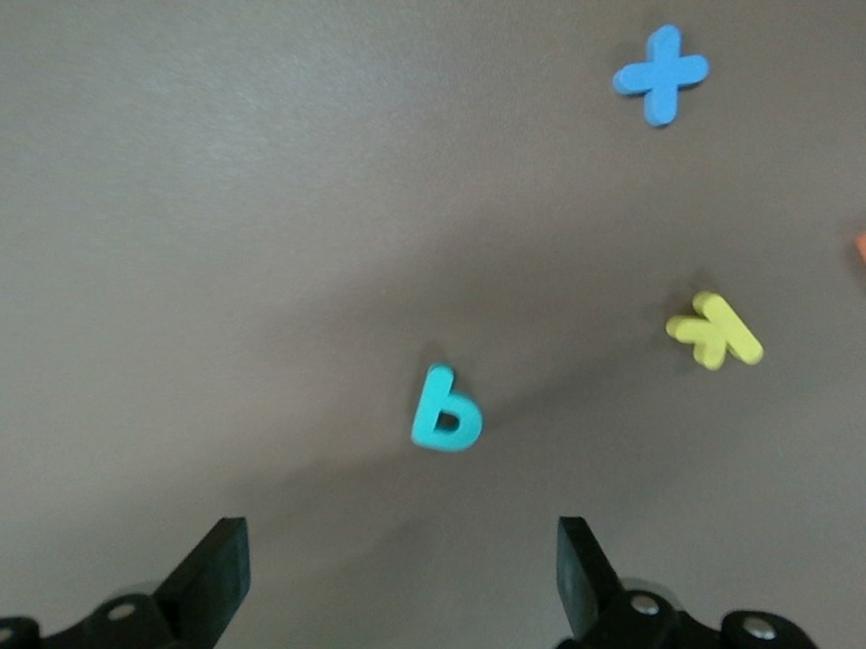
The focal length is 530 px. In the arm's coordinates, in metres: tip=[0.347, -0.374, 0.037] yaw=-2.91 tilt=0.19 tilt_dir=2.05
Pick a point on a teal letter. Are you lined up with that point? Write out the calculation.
Teal letter: at (437, 399)
Spot straight below the gripper: (405, 455)
Offset right in the picture ≈ 0.013 m
Offset up in the picture ≈ 0.026 m
Picture right, in the arm's axes = (cos(yaw), sin(yaw)) = (cos(-2.91), sin(-2.91)) = (-0.973, -0.230)
Picture up, in the arm's axes = (-sin(yaw), cos(yaw)) = (0.230, -0.973)
Move = offset right × picture right + offset up × picture up = 0.013 × (-0.973, -0.230) + 0.026 × (0.230, -0.973) = (-0.007, -0.028) m
New position = tip + move = (0.347, -0.374) + (-0.007, -0.028) = (0.340, -0.402) m
Distance to move = √((-0.007)² + (-0.028)²) = 0.029 m
Lined up (within 0.02 m)? 0.029 ≥ 0.02, so no
